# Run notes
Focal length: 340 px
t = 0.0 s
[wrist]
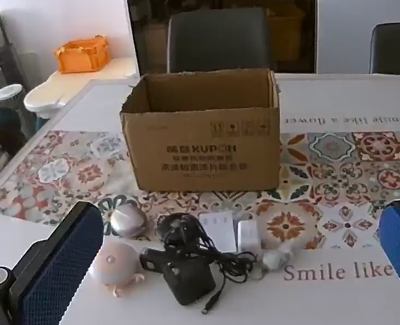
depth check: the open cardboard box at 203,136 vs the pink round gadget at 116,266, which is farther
open cardboard box
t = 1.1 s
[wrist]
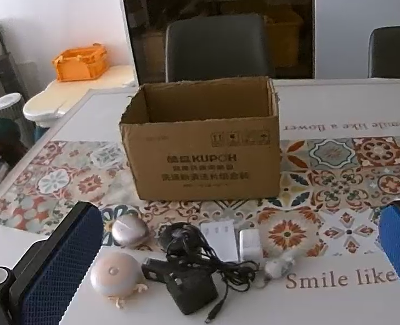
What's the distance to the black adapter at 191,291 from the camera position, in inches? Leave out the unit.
14.8
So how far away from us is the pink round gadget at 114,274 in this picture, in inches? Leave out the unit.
16.4
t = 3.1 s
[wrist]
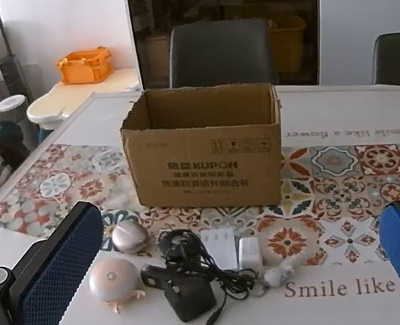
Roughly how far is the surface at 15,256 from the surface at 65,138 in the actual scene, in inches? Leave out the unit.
14.8
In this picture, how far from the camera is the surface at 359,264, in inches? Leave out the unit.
16.1
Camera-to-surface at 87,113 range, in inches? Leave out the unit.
35.9
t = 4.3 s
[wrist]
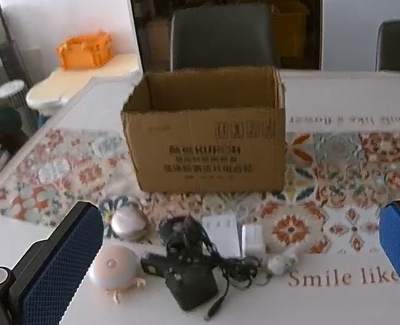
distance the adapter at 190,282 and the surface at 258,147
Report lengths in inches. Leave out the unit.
8.2
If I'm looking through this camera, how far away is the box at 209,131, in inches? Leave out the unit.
18.0
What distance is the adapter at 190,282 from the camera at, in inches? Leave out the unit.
14.3
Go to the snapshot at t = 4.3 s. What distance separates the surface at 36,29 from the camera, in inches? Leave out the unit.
76.7
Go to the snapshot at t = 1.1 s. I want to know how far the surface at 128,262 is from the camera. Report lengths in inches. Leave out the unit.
17.1
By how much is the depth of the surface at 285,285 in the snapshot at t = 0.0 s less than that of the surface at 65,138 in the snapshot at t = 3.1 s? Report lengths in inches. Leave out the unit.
16.1
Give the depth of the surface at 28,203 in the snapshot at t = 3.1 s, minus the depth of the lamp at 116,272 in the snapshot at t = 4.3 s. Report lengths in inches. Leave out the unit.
8.1
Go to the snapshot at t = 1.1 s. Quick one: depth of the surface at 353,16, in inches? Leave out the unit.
43.9
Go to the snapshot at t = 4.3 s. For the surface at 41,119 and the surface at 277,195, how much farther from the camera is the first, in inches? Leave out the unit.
44.0
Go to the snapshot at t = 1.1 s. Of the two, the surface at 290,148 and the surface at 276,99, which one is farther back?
surface at 290,148
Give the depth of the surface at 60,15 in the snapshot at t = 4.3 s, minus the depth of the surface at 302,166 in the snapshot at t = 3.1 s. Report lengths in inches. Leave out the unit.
49.2
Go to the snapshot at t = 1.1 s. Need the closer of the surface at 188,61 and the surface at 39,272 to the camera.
surface at 39,272
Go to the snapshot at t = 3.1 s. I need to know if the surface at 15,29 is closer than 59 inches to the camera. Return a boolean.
False
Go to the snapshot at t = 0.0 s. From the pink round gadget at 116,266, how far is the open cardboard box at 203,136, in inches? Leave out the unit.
8.5
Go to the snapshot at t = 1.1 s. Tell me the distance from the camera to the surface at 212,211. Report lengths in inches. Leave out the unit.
21.1
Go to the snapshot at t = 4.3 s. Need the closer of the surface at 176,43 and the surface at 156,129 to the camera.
surface at 156,129
